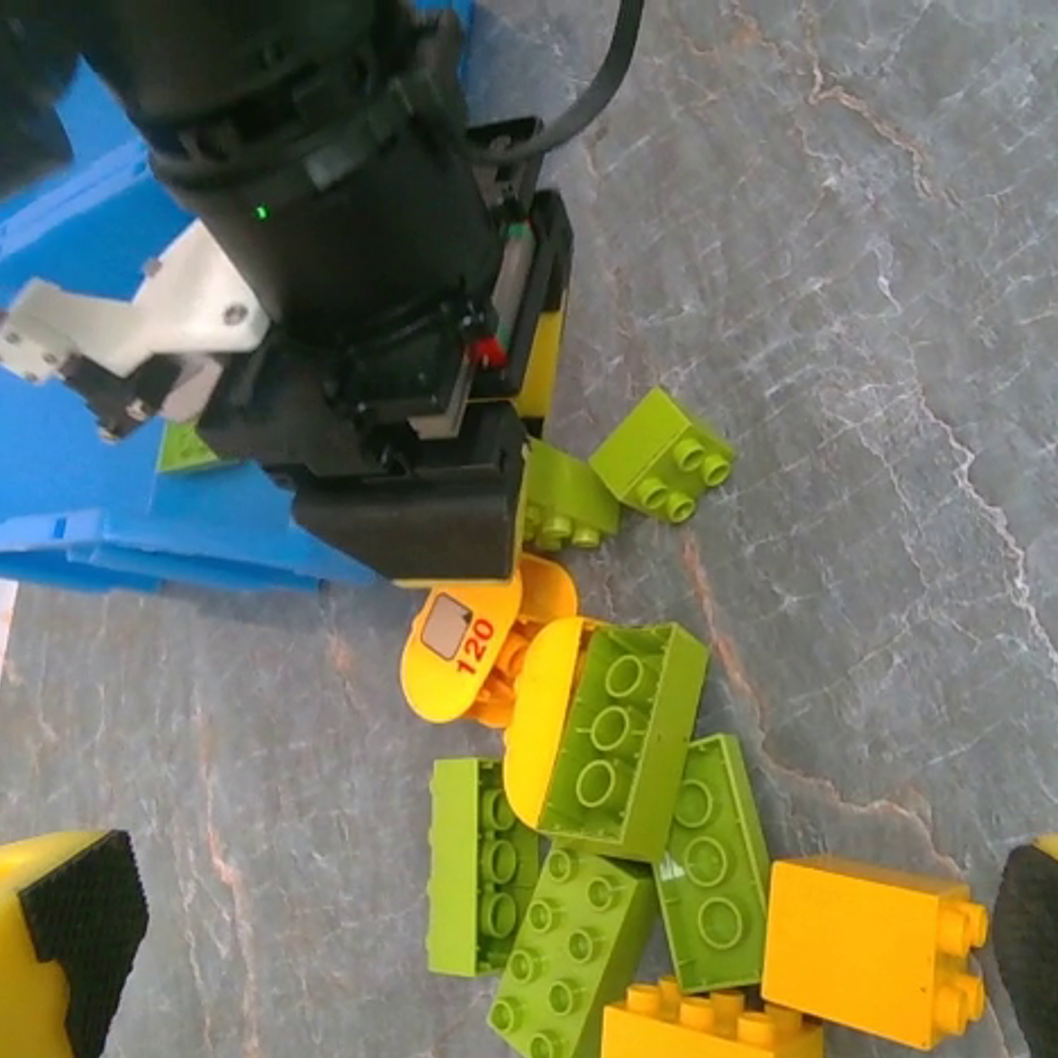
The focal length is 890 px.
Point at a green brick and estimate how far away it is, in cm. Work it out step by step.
Location: (713, 876)
Edges: (713, 738), (713, 989)
Size in pixels = 989 - 738 = 251 px
True size: about 6.6 cm
Distance = focal length * true size / size in pixels = 890 * 6.6 / 251 = 23.4 cm
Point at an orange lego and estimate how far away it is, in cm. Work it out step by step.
Location: (869, 943)
Edges: (769, 929), (968, 972)
Size in pixels = sqrt((968 - 769)^2 + (972 - 929)^2) = 204 px
True size: about 4.5 cm
Distance = focal length * true size / size in pixels = 890 * 4.5 / 204 = 19.6 cm
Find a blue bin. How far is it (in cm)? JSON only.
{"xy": [23, 496], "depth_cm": 44.7}
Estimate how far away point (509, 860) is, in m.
0.283
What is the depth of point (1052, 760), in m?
0.211
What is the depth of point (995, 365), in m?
0.239
